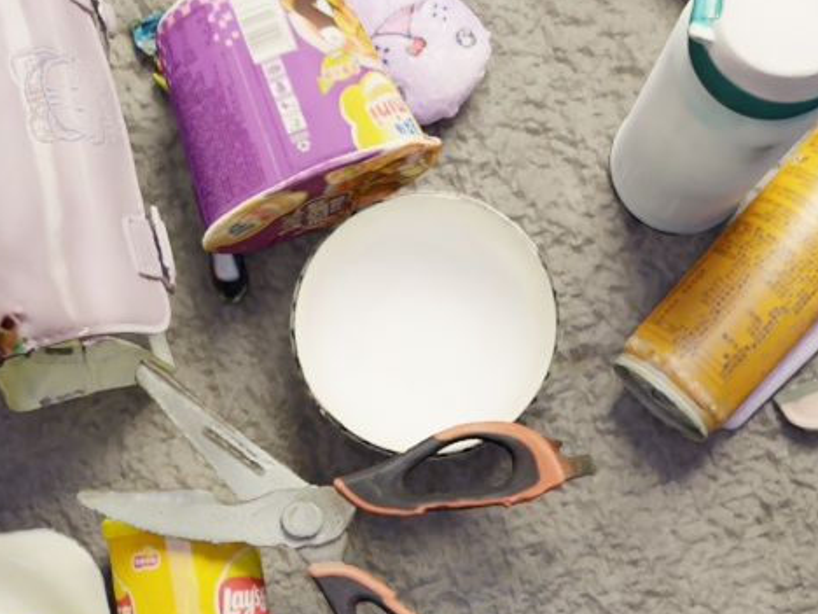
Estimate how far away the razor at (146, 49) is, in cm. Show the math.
Edge pixels: (144, 17), (237, 298)
Physical span across the line of sight: about 13.8 cm
Span in pixels = sqrt((237 - 144)^2 + (298 - 17)^2) = 296 px
Focal length: about 1600 px
Distance from the camera = focal length * physical span / span in pixels = 1600 * 13.8 / 296 = 74.6 cm
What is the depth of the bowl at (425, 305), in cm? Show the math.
Edge pixels: (291, 320), (557, 320)
Physical span across the line of sight: about 11.9 cm
Span in pixels = 557 - 291 = 266 px
Distance from the camera = focal length * physical span / span in pixels = 1600 * 11.9 / 266 = 71.6 cm
